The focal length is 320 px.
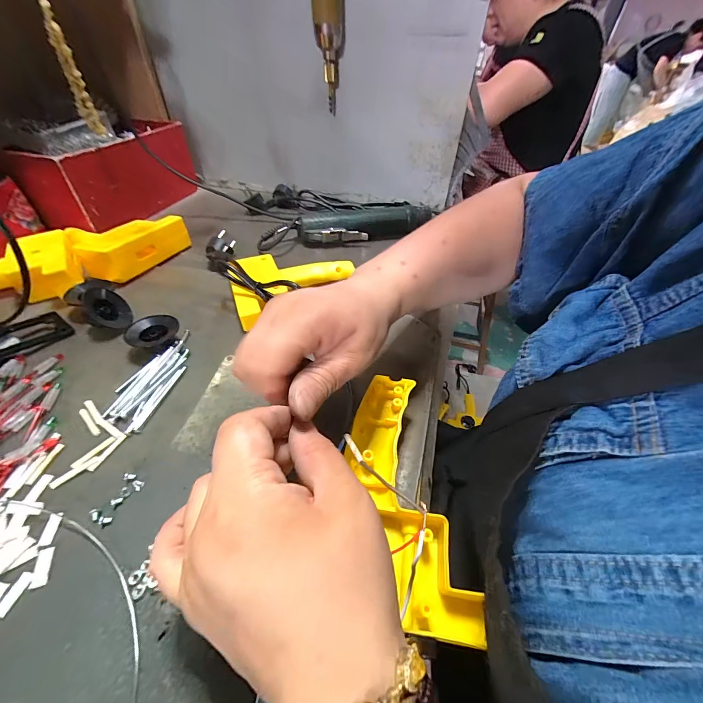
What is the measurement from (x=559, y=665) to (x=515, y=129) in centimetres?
115.9

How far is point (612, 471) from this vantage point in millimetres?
144

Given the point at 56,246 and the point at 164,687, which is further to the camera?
the point at 56,246

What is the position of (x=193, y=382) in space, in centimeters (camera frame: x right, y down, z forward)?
(-14.6, 2.9, 29.7)

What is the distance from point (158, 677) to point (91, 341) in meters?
0.297

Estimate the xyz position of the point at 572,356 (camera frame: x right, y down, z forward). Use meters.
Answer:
(0.129, 0.003, 0.188)

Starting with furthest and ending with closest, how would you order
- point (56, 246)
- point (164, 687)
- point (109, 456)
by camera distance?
point (56, 246) > point (109, 456) > point (164, 687)

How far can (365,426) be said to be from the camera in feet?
0.795

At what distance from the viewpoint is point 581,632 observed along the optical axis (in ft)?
0.416

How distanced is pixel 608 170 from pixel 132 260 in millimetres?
493

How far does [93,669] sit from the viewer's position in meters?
0.165

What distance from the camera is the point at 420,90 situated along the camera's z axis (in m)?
0.573

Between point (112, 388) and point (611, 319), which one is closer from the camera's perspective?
point (611, 319)

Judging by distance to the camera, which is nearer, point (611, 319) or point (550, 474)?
point (550, 474)

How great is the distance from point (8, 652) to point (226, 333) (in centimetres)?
25.7

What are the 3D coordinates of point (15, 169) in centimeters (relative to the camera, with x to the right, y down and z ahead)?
(-46.4, -25.2, 44.6)

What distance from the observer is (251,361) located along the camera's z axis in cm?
17.0

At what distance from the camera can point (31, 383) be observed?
0.925 feet

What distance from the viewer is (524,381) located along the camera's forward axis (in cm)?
21.0

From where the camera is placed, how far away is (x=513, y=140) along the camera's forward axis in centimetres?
94.1

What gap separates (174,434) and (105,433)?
0.056 metres

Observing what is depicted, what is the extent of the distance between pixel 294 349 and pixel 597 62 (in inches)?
50.35

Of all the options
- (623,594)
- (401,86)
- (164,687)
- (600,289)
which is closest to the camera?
(623,594)
